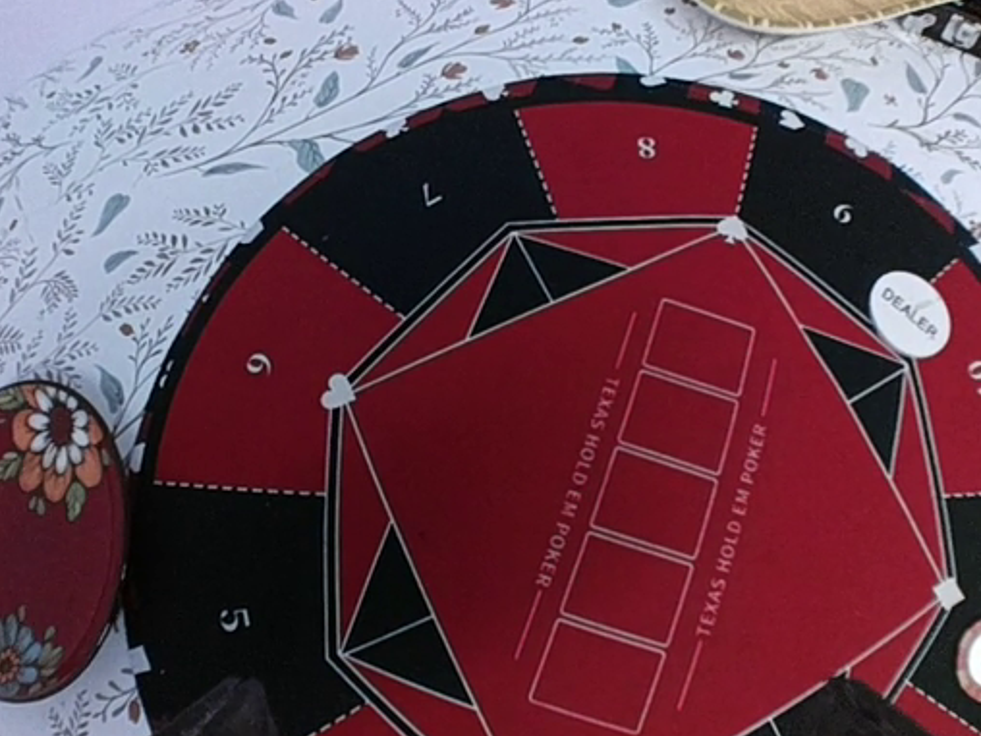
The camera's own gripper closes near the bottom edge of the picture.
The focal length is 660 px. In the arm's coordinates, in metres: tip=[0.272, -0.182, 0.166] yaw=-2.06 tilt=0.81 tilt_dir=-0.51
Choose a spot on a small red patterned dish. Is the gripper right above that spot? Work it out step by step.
Small red patterned dish: pixel (28, 534)
Going straight down, the gripper lands at: (537, 667)
Gap right in the image ≈ -0.250 m
Gap up in the image ≈ 0.040 m
Image right, in the arm's axes = (cos(yaw), sin(yaw)) = (cos(-2.06), sin(-2.06)) = (-0.470, -0.883)
Image up, in the arm's axes = (-sin(yaw), cos(yaw)) = (0.883, -0.470)
Move = gap right × image right + gap up × image up = -0.250 × (-0.470, -0.883) + 0.040 × (0.883, -0.470) = (0.153, 0.202) m
Goal = tip + move = (0.272, -0.182) + (0.153, 0.202) = (0.425, 0.020) m
Length of the move = √(0.153² + 0.202²) = 0.253 m
Lined up (within 0.02 m)? 0.253 ≥ 0.02, so no
